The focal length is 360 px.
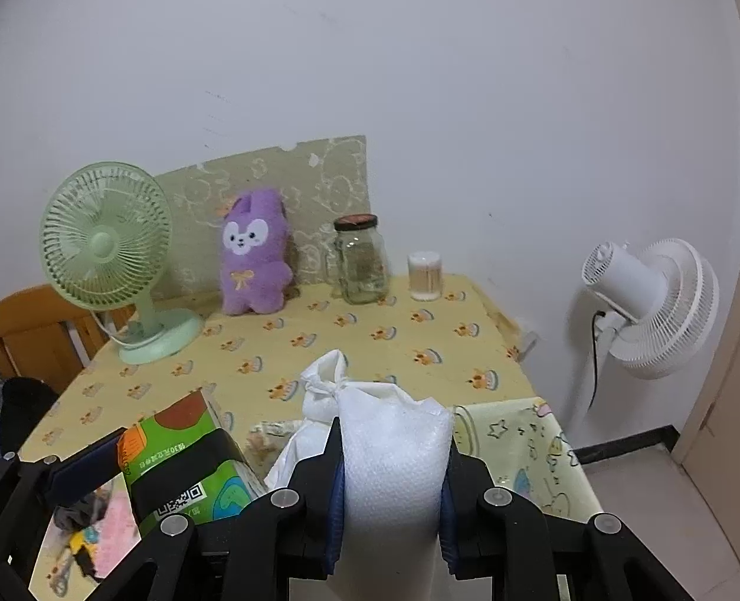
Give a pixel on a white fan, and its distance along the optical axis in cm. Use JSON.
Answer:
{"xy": [652, 305], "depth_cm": 51.5}

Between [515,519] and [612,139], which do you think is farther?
[612,139]

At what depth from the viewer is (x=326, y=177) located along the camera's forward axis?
25.27 inches

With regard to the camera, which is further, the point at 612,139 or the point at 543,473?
the point at 612,139

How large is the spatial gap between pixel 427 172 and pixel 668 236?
61.6cm

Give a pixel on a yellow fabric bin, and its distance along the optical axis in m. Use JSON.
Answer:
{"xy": [528, 440], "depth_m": 0.217}

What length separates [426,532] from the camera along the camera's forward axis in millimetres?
79

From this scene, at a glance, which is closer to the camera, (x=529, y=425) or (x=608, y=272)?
(x=529, y=425)

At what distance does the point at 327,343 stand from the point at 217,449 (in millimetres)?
378

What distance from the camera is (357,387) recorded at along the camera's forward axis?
4.83 inches

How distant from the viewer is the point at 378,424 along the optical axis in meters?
0.095

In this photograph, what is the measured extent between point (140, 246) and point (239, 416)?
0.924ft

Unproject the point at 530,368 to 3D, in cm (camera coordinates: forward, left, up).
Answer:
(81.0, -38.7, -15.9)

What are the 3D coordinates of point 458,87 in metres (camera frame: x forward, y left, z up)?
(0.567, -0.153, 0.391)

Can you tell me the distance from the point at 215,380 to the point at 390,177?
45.2 cm

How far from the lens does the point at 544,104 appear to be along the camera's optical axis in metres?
0.567

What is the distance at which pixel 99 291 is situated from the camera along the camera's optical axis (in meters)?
0.419

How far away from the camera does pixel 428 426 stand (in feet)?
0.290

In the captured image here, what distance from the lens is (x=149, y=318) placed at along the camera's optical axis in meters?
0.550
